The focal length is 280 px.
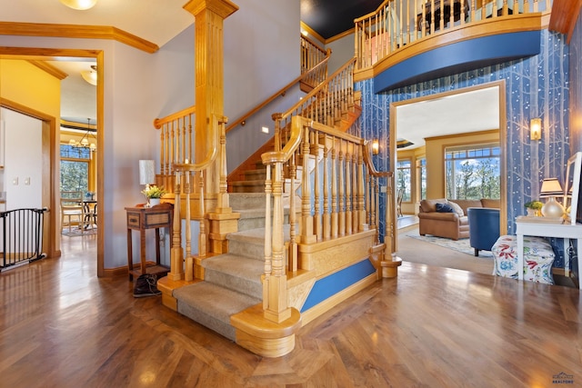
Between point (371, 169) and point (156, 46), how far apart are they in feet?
11.5

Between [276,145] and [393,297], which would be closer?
[393,297]

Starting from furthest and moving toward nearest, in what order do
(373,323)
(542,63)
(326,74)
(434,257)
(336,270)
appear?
(326,74) > (434,257) > (542,63) > (336,270) > (373,323)

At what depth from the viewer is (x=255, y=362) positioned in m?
1.67

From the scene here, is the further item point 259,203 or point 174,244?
point 259,203

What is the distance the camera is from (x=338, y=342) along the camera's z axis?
6.18 ft

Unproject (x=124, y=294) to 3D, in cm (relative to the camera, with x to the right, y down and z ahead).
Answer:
(-167, 101, 281)

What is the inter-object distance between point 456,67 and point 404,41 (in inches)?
55.6

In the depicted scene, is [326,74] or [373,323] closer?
[373,323]

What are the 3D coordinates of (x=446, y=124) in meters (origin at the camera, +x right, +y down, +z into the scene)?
(4.35, -1.93, 7.81)

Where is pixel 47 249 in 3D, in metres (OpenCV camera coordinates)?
(-3.87, 0.88, 4.46)

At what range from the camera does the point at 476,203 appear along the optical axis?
7.46m

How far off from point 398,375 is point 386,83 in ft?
14.2

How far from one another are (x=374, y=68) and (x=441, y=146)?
567cm

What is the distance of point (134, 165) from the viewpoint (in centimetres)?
384

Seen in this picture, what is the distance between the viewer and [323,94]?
5.19 metres

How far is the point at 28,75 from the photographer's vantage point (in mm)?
4234

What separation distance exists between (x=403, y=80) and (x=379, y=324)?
3669mm

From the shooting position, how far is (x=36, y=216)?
4.32 meters

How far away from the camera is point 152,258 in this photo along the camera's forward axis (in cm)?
393

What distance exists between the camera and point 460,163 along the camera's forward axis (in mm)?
9516

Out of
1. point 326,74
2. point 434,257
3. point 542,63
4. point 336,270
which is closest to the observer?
point 336,270

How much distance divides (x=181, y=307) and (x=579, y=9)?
15.7 ft
